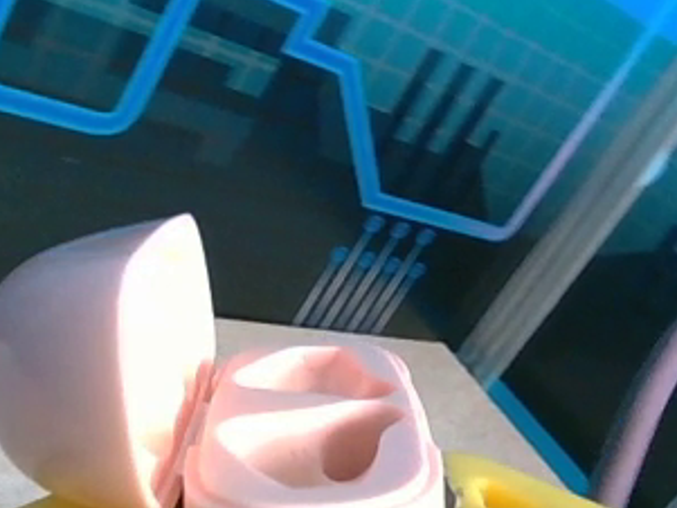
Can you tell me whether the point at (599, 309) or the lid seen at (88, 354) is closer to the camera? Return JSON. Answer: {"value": "lid seen at (88, 354)"}
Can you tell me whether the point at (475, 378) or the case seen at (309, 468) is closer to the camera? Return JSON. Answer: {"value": "case seen at (309, 468)"}
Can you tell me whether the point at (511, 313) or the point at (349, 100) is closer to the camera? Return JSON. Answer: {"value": "point at (349, 100)"}
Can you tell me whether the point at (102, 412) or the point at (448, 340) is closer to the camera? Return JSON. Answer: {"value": "point at (102, 412)"}
